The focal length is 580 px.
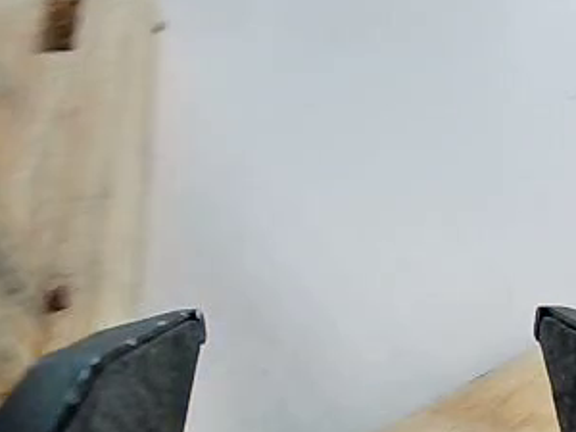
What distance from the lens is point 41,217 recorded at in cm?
19.1

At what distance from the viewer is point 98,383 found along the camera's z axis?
7.0 cm

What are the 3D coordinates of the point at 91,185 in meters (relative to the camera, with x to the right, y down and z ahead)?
(-0.062, -0.009, 0.199)

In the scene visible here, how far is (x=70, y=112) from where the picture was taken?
22.2 cm

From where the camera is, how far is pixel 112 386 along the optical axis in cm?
7.2

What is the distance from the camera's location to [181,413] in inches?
3.76

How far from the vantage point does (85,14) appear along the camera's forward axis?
25.9cm

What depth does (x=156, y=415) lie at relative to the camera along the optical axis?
0.279 ft

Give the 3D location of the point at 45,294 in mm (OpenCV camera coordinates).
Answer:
(-67, 23, 170)

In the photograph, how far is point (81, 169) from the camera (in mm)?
204

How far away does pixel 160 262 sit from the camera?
0.207 metres

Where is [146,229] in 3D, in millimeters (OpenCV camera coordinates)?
(-49, 5, 216)
